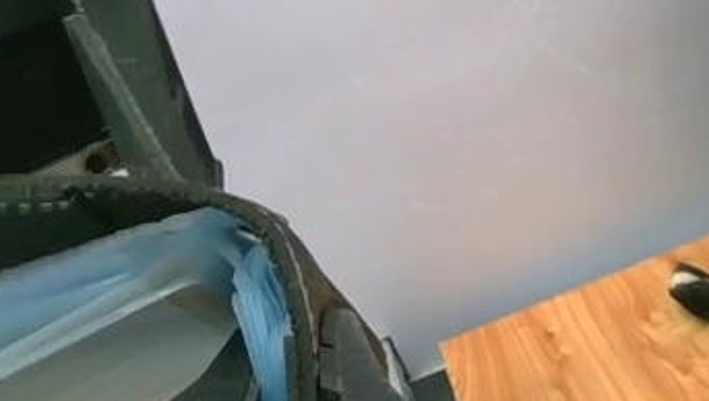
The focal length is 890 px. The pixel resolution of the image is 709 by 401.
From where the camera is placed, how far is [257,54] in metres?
0.639

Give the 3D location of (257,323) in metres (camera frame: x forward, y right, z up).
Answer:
(0.113, -0.012, -0.016)

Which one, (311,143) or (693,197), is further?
(693,197)

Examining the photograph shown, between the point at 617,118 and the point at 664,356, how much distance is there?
0.186 meters

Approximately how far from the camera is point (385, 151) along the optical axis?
0.691 metres

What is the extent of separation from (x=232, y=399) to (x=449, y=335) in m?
0.698

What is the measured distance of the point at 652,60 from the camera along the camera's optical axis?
680 mm

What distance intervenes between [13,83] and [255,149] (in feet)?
1.573

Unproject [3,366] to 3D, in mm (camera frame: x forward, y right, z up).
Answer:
(132, -53, -25)

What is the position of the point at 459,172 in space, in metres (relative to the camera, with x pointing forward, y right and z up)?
(0.708, 0.083, 0.022)

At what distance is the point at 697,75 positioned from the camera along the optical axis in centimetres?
69.1

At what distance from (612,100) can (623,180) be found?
75 mm

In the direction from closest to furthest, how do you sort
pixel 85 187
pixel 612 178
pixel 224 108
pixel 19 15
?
pixel 85 187 < pixel 19 15 < pixel 224 108 < pixel 612 178

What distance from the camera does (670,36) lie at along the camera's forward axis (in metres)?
0.671

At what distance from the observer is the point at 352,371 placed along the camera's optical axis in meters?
0.114

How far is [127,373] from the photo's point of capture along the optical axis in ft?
0.435

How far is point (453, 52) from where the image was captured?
0.658 m

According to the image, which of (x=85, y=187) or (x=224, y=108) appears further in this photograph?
(x=224, y=108)

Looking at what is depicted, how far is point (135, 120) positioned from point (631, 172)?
0.612m

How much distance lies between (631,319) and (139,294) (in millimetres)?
622

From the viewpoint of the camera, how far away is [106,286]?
0.124 m

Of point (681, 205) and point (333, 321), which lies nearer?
point (333, 321)

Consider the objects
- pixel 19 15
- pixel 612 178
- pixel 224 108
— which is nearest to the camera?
pixel 19 15
